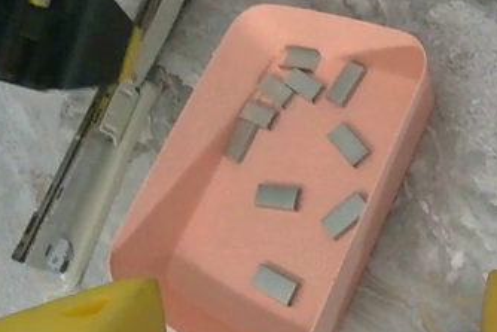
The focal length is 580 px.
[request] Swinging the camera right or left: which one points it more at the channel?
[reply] Left.
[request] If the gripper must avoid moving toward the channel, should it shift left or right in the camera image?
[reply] Right.
